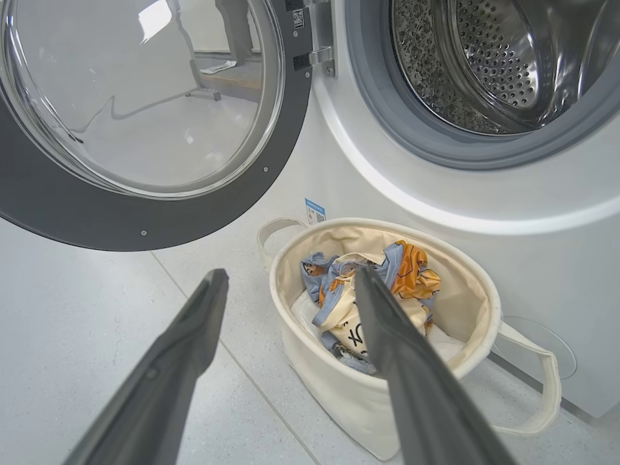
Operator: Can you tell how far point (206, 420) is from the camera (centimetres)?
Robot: Roughly 52.2 centimetres from the viewpoint.
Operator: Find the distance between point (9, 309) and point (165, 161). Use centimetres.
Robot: Somewhere around 78.2 centimetres.
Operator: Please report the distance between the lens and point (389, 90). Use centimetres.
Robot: Roughly 46.1 centimetres from the viewpoint.
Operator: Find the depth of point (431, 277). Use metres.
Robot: It's about 0.459 metres away.
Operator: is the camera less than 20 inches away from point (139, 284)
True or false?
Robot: False
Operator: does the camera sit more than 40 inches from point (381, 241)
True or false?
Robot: False
